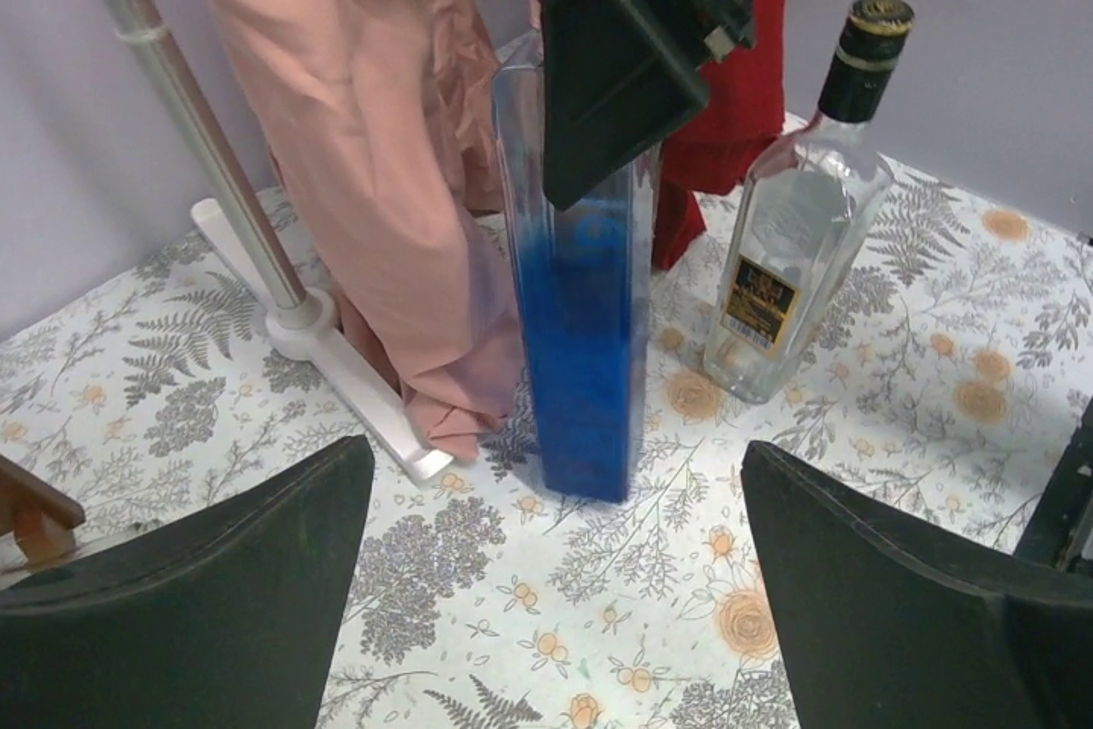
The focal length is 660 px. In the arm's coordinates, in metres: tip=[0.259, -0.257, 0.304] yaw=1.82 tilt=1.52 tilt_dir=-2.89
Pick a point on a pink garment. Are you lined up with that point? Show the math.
Pink garment: pixel (363, 72)
Where the gripper would land if it went straight down: (571, 703)
Offset right in the picture ~ -0.082 m
Offset up in the picture ~ 0.182 m
Picture right, in the arm's axes = (cos(yaw), sin(yaw)) = (cos(1.82), sin(1.82)) = (-0.247, 0.969)
Picture up, in the arm's axes = (-sin(yaw), cos(yaw)) = (-0.969, -0.247)
Move = offset right * picture right + offset up * picture up = -0.082 * (-0.247, 0.969) + 0.182 * (-0.969, -0.247) = (-0.156, -0.124) m
Goal = tip + move = (0.259, -0.257) + (-0.156, -0.124) = (0.103, -0.381) m
Distance to move = sqrt((-0.156)**2 + (-0.124)**2) = 0.199 m
Lined up (within 0.02 m)? 0.199 >= 0.02, so no
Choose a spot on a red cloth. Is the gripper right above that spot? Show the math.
Red cloth: pixel (724, 137)
Where the gripper would land if it went straight down: (571, 703)
Offset right in the picture ~ 0.101 m
Offset up in the picture ~ 0.300 m
Picture right, in the arm's axes = (cos(yaw), sin(yaw)) = (cos(1.82), sin(1.82)) = (-0.247, 0.969)
Picture up, in the arm's axes = (-sin(yaw), cos(yaw)) = (-0.969, -0.247)
Move = offset right * picture right + offset up * picture up = 0.101 * (-0.247, 0.969) + 0.300 * (-0.969, -0.247) = (-0.316, 0.024) m
Goal = tip + move = (0.259, -0.257) + (-0.316, 0.024) = (-0.057, -0.233) m
Distance to move = sqrt((-0.316)**2 + 0.024**2) = 0.317 m
Lined up (within 0.02 m)? 0.317 >= 0.02, so no
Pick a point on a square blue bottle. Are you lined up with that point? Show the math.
Square blue bottle: pixel (582, 246)
Where the gripper would land if it went straight down: (571, 703)
Offset right in the picture ~ 0.007 m
Offset up in the picture ~ 0.148 m
Picture right, in the arm's axes = (cos(yaw), sin(yaw)) = (cos(1.82), sin(1.82)) = (-0.247, 0.969)
Picture up, in the arm's axes = (-sin(yaw), cos(yaw)) = (-0.969, -0.247)
Move = offset right * picture right + offset up * picture up = 0.007 * (-0.247, 0.969) + 0.148 * (-0.969, -0.247) = (-0.145, -0.030) m
Goal = tip + move = (0.259, -0.257) + (-0.145, -0.030) = (0.114, -0.287) m
Distance to move = sqrt((-0.145)**2 + (-0.030)**2) = 0.148 m
Lined up (within 0.02 m)? 0.148 >= 0.02, so no
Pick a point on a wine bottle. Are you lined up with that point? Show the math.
Wine bottle: pixel (818, 181)
Where the gripper would land if it went straight down: (571, 703)
Offset right in the picture ~ 0.135 m
Offset up in the picture ~ 0.218 m
Picture right, in the arm's axes = (cos(yaw), sin(yaw)) = (cos(1.82), sin(1.82)) = (-0.247, 0.969)
Picture up, in the arm's axes = (-sin(yaw), cos(yaw)) = (-0.969, -0.247)
Move = offset right * picture right + offset up * picture up = 0.135 * (-0.247, 0.969) + 0.218 * (-0.969, -0.247) = (-0.245, 0.077) m
Goal = tip + move = (0.259, -0.257) + (-0.245, 0.077) = (0.014, -0.180) m
Distance to move = sqrt((-0.245)**2 + 0.077**2) = 0.257 m
Lined up (within 0.02 m)? 0.257 >= 0.02, so no
